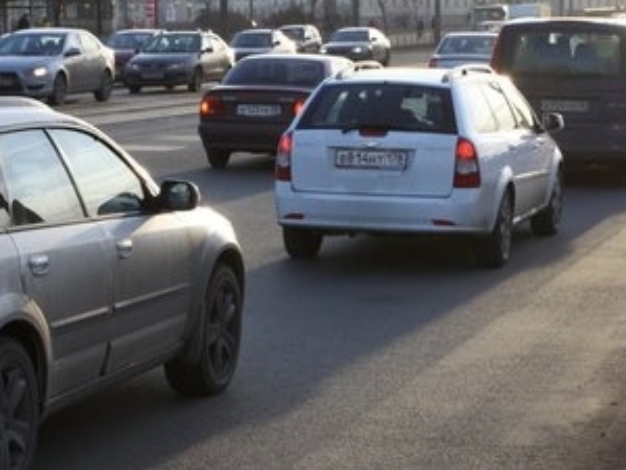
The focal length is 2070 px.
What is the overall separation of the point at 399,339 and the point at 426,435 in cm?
271

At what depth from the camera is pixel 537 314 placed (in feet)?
41.0

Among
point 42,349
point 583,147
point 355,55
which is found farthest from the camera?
point 355,55

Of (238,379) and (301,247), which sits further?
(301,247)

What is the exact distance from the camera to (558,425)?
903 cm

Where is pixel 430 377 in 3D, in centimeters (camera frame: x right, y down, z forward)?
(58, 70, 1025)

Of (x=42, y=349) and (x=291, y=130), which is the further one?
(x=291, y=130)

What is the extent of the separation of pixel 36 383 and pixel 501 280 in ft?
22.4

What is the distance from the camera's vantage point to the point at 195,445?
8.58 m

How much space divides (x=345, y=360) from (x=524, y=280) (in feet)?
12.0

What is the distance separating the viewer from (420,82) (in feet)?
49.0

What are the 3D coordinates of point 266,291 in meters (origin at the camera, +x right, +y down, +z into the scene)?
(-0.31, 0.37, 13.50)

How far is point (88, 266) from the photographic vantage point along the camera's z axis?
812 centimetres

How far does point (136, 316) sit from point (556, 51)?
14232 millimetres

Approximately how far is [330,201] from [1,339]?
7457mm

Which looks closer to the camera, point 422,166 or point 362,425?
point 362,425

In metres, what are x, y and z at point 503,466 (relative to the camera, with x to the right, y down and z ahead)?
(0.75, 0.91, 8.18)

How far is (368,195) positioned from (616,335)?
340 cm

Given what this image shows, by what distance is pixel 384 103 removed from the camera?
14.9m

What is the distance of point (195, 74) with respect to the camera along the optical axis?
4863cm

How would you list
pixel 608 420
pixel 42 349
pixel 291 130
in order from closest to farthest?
pixel 42 349 < pixel 608 420 < pixel 291 130

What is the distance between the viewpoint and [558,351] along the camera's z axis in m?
11.0

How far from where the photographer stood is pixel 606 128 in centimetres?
2201
